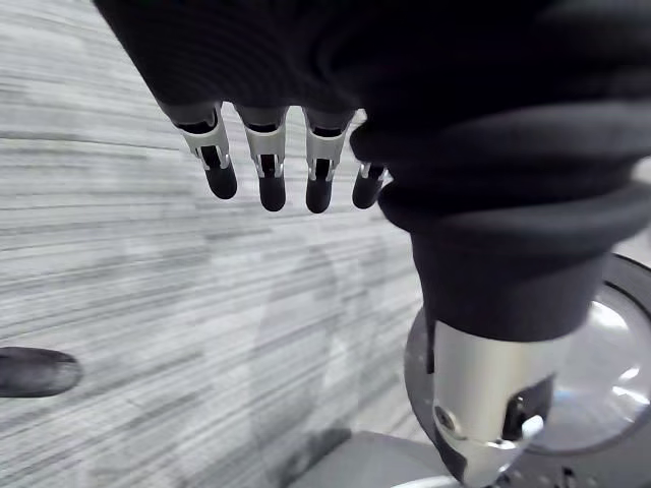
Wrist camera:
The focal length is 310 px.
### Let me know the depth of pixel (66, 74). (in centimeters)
Maybe 54.9 centimeters.

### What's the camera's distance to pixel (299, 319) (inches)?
Roughly 30.3 inches.

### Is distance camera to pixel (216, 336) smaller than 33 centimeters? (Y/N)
N

